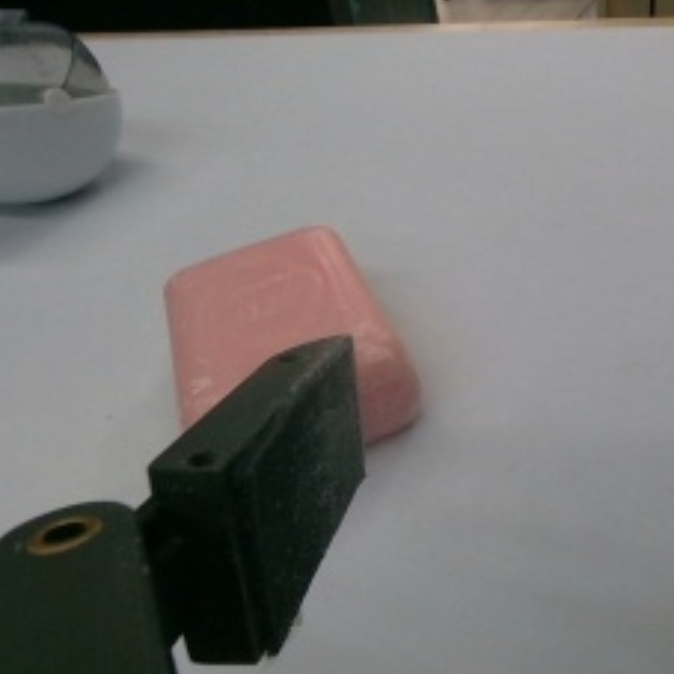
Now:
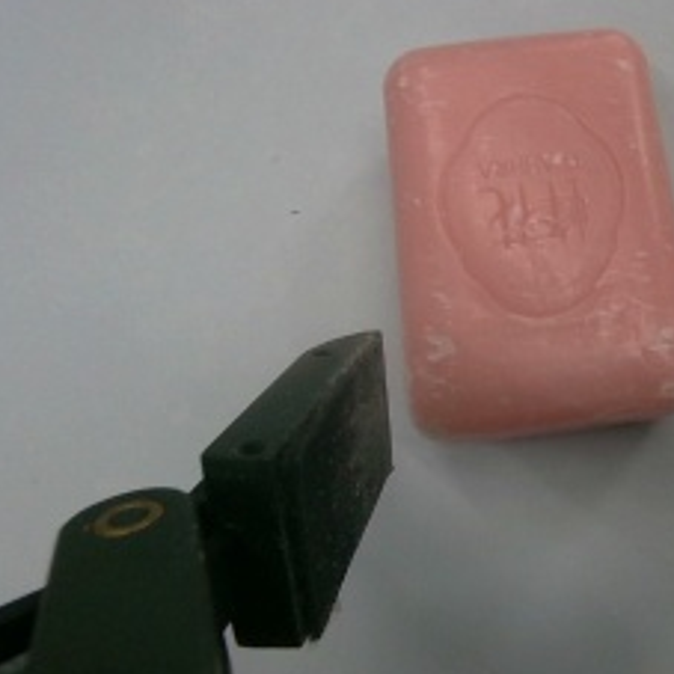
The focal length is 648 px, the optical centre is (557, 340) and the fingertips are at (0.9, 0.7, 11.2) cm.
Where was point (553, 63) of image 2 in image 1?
[275, 244]
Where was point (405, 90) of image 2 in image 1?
[177, 284]
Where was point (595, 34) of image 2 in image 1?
[302, 229]
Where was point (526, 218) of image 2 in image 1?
[262, 312]
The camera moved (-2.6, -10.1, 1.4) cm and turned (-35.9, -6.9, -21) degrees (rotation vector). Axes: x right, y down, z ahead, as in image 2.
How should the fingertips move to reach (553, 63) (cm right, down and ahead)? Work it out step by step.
Match in image 1: (275, 244)
Lens distortion: small
Corrected for the turn = (275, 244) rotated by (35.9, 6.9, 21) degrees = (430, -403)
Disparity in y = -403 - 63 = -466 px
Pixels from centre = -403 - 340 = -743 px
Depth = (focal length * move down - pixels from centre * move ahead) / disparity = (648 * (-10.1) - (-743) * 1.4) / (-466) = (-6544.8 - (-1040.2)) / (-466) = -5504.6 / (-466) = 11.8 cm
Right of the camera = (x - centre x) * depth / focal length = (553 - 557) * 11.8 / 648 = -0.1 cm
Down from the camera = (y - centre y) * depth / focal length = (63 - 340) * 11.8 / 648 = -5.0 cm
Offset = (right, down, depth) - fingertips = (-0.1, -5.0, 11.8) - (0.9, 0.7, 11.2) = (-1.0, -5.7, 0.6) cm
If I closed now, would that point be between the fingertips? no
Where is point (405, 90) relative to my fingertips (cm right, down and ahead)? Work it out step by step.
Match in image 1: (177, 284)
Lens distortion: small
Corrected for the turn = (177, 284) rotated by (35.9, 6.9, 21) degrees = (300, -375)
Disparity in y = -375 - 90 = -465 px
Pixels from centre = -375 - 340 = -715 px
Depth = (focal length * move down - pixels from centre * move ahead) / disparity = (648 * (-10.1) - (-715) * 1.4) / (-465) = (-6544.8 - (-1001)) / (-465) = -5543.8 / (-465) = 11.9 cm
Right of the camera = (x - centre x) * depth / focal length = (405 - 557) * 11.9 / 648 = -2.8 cm
Down from the camera = (y - centre y) * depth / focal length = (90 - 340) * 11.9 / 648 = -4.6 cm
Offset = (right, down, depth) - fingertips = (-2.8, -4.6, 11.9) - (0.9, 0.7, 11.2) = (-3.7, -5.3, 0.7) cm
If I closed now, would that point be between the fingertips? no
